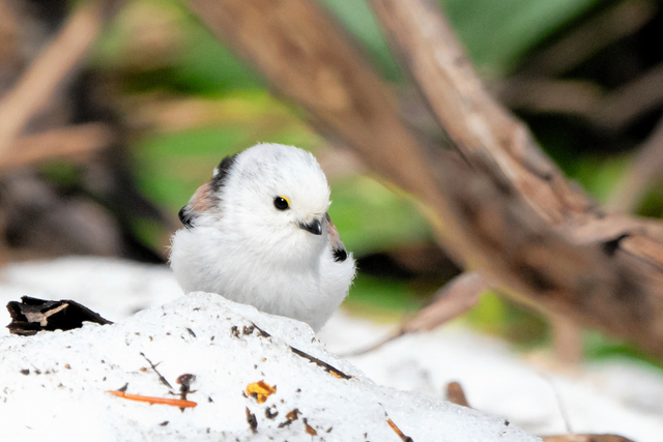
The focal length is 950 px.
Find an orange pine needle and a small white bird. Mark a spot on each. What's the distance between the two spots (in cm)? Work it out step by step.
Orange pine needle: pixel (154, 400), depth ≈ 24.4 cm
Small white bird: pixel (265, 237), depth ≈ 27.8 cm
Offset in the image plane ≈ 4.9 cm
Depth offset = 27.8 - 24.4 = 3.4 cm
Distance = √(offset in the image plane² + depth offset²) = √(4.9² + 3.4²) = 6.0 cm
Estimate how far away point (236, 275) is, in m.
0.277
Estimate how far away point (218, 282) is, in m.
0.279
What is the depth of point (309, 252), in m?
0.283
